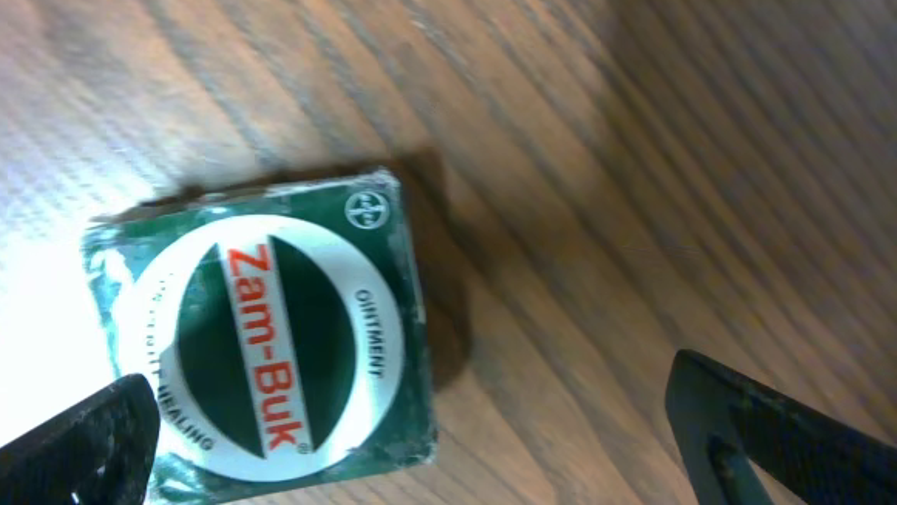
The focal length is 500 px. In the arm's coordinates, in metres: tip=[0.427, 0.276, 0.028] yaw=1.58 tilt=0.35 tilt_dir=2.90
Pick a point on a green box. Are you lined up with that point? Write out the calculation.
Green box: at (257, 288)
Where the gripper would land: (394, 392)
Offset right in the image ≈ -0.027 m
Offset up in the image ≈ 0.022 m
Image right, in the arm's axes = (cos(yaw), sin(yaw)) = (cos(1.58), sin(1.58)) = (-0.009, 1.000)
Image up, in the arm's axes = (-sin(yaw), cos(yaw)) = (-1.000, -0.009)
Move = offset right · image right + offset up · image up = -0.027 · (-0.009, 1.000) + 0.022 · (-1.000, -0.009) = (-0.022, -0.027) m
Goal = tip + move = (0.427, 0.276) + (-0.022, -0.027) = (0.405, 0.249) m
Distance to move = √((-0.022)² + (-0.027)²) = 0.035 m
Lined up (within 0.02 m)? 0.035 ≥ 0.02, so no
